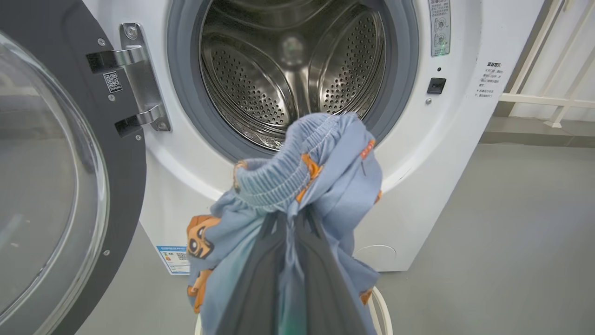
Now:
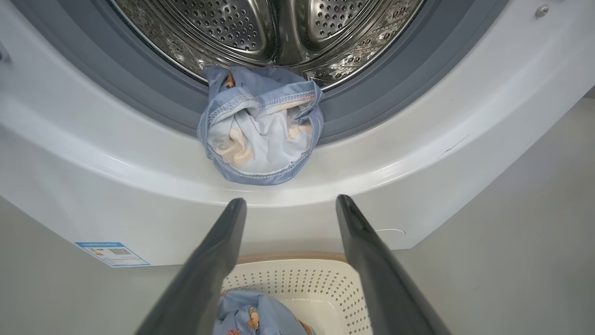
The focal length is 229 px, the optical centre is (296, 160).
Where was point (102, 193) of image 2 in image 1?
[193, 204]
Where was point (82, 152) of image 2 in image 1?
[190, 178]
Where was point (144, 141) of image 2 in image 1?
[223, 173]
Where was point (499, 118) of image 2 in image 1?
[424, 159]
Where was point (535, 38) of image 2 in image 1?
[430, 115]
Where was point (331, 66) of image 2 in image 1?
hidden
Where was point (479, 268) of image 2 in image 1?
[473, 296]
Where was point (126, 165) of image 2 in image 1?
[210, 187]
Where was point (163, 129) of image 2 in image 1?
[234, 166]
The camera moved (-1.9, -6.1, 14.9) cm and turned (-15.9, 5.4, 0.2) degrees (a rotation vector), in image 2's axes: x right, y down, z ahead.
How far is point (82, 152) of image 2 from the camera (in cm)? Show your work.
Same point in image 1: (190, 178)
Lens distortion: too large to triangulate
Depth by eye ~ 18.3 cm
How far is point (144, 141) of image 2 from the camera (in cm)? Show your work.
Same point in image 1: (223, 173)
Lens distortion: small
Corrected for the turn = (223, 173) rotated by (15.9, -5.4, -0.2) degrees = (196, 108)
Disparity in x = 196 - 144 = 52 px
Pixels from centre = 196 - 296 = -100 px
Depth = (focal length * move right - pixels from centre * move ahead) / disparity = (229 * (-1.9) - (-100) * 14.9) / 52 = (-435.1 - (-1490)) / 52 = 1054.9 / 52 = 20.3 cm
